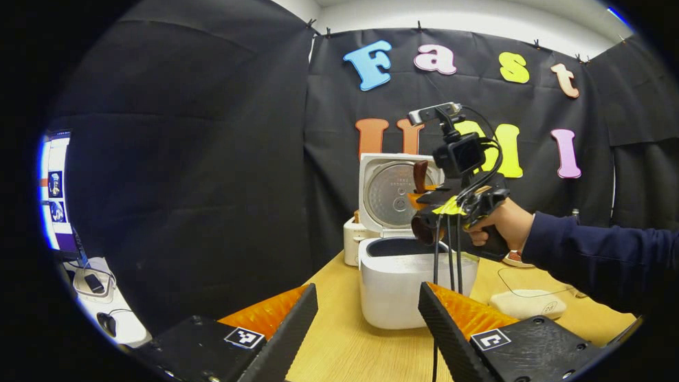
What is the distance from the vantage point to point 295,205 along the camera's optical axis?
40.06 inches

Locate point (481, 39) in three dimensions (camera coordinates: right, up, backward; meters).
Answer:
(0.772, 1.039, -0.779)

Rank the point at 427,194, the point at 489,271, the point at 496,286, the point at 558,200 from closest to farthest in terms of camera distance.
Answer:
the point at 427,194 < the point at 496,286 < the point at 489,271 < the point at 558,200

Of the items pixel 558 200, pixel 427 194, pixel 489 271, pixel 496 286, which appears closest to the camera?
pixel 427 194

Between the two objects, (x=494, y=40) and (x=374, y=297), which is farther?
(x=494, y=40)

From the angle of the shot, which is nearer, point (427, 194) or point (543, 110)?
point (427, 194)

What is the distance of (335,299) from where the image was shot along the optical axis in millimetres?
491

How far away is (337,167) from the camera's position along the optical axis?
3.414 ft

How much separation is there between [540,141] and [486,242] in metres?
0.97

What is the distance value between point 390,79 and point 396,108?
0.20 metres

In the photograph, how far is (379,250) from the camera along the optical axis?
1.749ft

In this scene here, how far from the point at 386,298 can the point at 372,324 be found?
3.87 inches

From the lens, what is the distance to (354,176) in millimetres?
1028

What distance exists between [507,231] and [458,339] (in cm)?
25.0

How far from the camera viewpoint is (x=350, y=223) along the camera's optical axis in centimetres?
72.4

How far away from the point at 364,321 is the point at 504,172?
0.94 meters

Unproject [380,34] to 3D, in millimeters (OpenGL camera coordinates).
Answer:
(185, 1056, -970)

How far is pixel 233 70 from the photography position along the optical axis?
68.6 centimetres

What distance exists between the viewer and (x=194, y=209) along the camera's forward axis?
64.1 cm

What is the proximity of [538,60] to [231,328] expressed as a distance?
1647 millimetres

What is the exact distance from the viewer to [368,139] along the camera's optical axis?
1.02 meters

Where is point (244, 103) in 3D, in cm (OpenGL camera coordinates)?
(-40.3, 39.4, -76.7)

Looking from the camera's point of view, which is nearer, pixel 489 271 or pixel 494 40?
pixel 489 271
